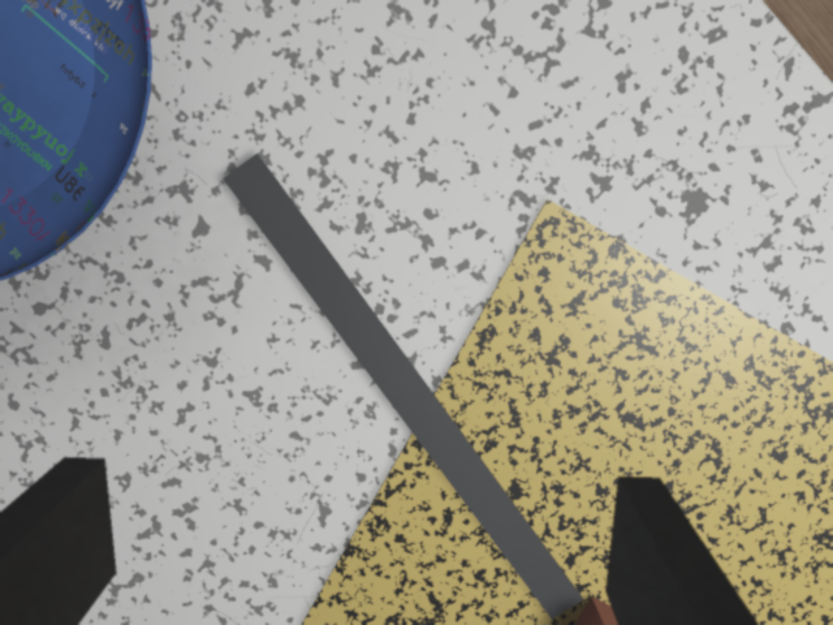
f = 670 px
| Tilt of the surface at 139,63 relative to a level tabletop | 39 deg |
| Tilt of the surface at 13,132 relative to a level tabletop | 0 deg |
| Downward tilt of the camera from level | 79 deg |
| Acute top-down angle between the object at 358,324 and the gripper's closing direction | 53 deg |
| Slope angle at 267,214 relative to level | 0 deg |
